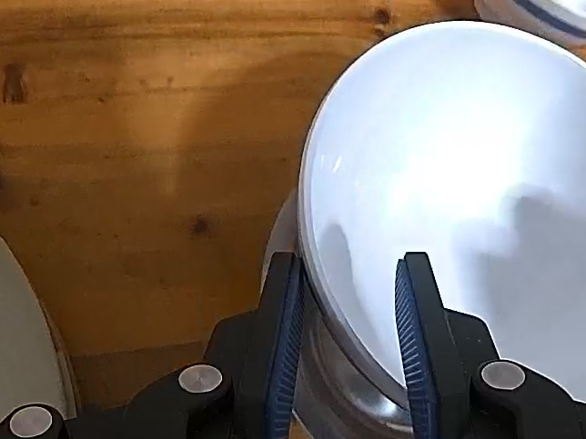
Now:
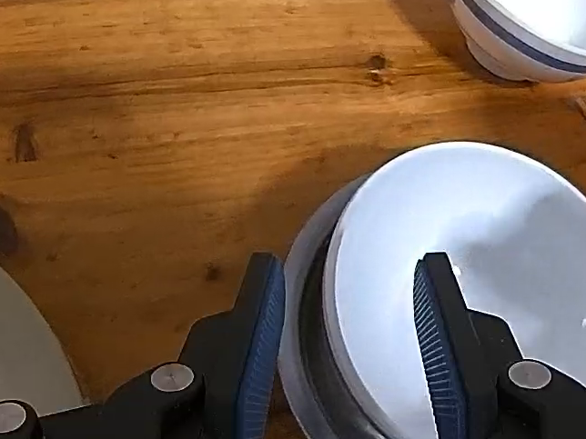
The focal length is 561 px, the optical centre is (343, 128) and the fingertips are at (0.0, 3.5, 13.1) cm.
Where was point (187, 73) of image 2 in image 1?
[183, 18]
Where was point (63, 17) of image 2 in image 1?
out of view
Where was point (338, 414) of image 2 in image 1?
[326, 382]
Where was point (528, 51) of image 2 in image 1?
[538, 14]
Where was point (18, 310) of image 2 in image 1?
out of view
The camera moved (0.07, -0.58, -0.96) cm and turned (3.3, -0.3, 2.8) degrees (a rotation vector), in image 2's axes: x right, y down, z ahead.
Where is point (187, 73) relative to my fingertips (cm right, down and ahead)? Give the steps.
Same point in image 1: (183, 18)
Lens distortion: too large to triangulate
Depth by eye ≈ 25.0 cm
Right of the camera ≈ -7.2 cm
Down from the camera ≈ -2.5 cm
From the fingertips = (right, down, depth) − fingertips = (-7.2, -2.5, 25.0) − (0.0, 3.5, 13.1) = (-7.2, -6.0, 11.9) cm
Would the fingertips close on that exact spot? no
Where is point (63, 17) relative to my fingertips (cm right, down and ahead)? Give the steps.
Same point in image 1: out of view, so can't triangulate
Depth by eye ≈ 24.7 cm
Right of the camera ≈ -13.8 cm
Down from the camera ≈ -5.4 cm
From the fingertips = (right, down, depth) − fingertips = (-13.8, -5.4, 24.7) − (0.0, 3.5, 13.1) = (-13.8, -8.9, 11.6) cm
Would the fingertips close on that exact spot? no
